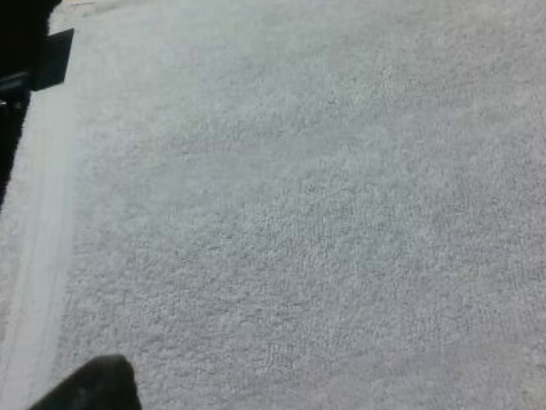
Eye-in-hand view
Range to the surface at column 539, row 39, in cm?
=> 44.7
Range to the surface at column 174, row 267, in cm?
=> 42.1
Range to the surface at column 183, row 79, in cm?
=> 53.6
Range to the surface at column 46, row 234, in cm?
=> 47.3
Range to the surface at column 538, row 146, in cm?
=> 39.4
